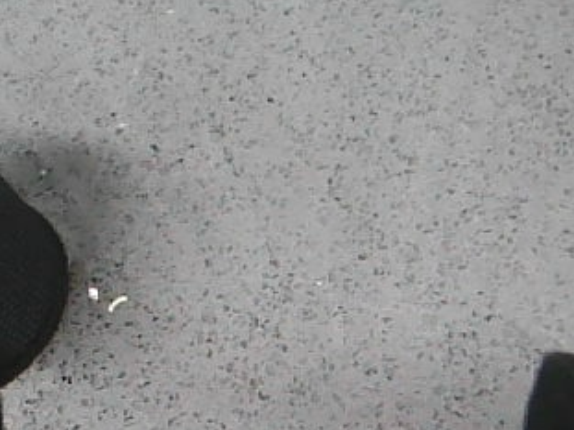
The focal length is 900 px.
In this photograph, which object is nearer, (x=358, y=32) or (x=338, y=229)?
(x=338, y=229)

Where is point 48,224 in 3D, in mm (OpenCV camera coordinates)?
(-91, 3, 345)

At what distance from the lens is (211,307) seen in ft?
1.063

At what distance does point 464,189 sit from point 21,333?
0.164m

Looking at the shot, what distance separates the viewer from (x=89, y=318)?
1.075 feet

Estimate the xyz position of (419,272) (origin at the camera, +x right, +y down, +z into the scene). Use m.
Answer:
(0.047, 0.020, 0.321)

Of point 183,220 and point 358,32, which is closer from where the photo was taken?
point 183,220

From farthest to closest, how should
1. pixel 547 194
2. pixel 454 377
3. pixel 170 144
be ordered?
pixel 170 144 → pixel 547 194 → pixel 454 377

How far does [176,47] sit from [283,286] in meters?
0.117

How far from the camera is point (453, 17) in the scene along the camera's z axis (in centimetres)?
36.5

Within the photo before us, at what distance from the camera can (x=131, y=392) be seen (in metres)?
0.314

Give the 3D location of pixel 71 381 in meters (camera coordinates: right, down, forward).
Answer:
(-0.076, 0.058, 0.319)

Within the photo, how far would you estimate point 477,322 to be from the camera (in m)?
0.310

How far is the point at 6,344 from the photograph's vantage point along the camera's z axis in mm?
303

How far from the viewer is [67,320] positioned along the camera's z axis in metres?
0.328

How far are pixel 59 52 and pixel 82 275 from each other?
104 mm

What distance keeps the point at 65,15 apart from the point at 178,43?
0.178 feet

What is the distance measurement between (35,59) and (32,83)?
0.47 inches

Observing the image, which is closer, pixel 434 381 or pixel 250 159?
pixel 434 381

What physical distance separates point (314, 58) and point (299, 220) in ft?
0.238

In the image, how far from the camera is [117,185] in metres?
0.350

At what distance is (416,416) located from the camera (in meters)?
0.300

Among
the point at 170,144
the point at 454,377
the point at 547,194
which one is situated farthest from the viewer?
the point at 170,144
